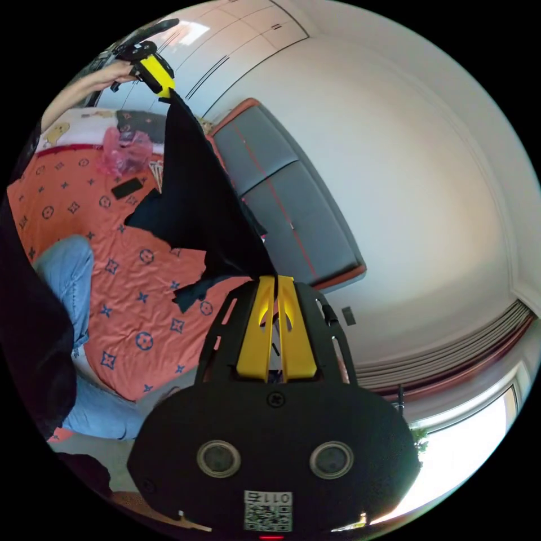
the spot at pixel (360, 300) depth from viewpoint (cm) ... 113
the spot at pixel (342, 261) camera distance (cm) ... 106
the spot at pixel (288, 202) z-depth (cm) ... 114
depth at the spot at pixel (279, 167) (cm) ... 111
camera range to the spot at pixel (297, 140) (cm) ... 100
estimated depth of the spot at pixel (363, 266) (cm) ... 98
